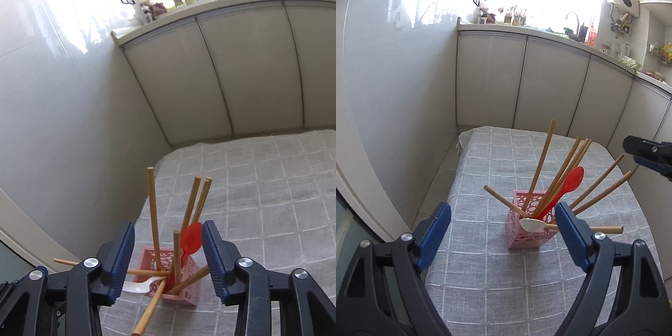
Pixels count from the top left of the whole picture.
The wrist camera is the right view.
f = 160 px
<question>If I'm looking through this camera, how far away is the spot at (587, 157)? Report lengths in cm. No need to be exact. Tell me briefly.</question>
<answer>From the viewpoint of this photo, the spot at (587, 157) is 52 centimeters away.</answer>
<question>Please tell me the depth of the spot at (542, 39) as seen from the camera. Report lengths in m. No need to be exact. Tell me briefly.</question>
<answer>Measured from the camera, the spot at (542, 39) is 0.63 meters away.</answer>
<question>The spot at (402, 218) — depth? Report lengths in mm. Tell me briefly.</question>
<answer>The depth of the spot at (402, 218) is 469 millimeters.</answer>
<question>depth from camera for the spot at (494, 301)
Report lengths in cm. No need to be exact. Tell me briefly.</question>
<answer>The distance between the lens and the spot at (494, 301) is 19 centimeters.</answer>
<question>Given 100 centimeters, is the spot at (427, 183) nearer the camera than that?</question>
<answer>Yep</answer>
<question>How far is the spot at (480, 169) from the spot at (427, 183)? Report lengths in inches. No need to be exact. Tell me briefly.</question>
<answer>The spot at (480, 169) and the spot at (427, 183) are 16 inches apart.</answer>
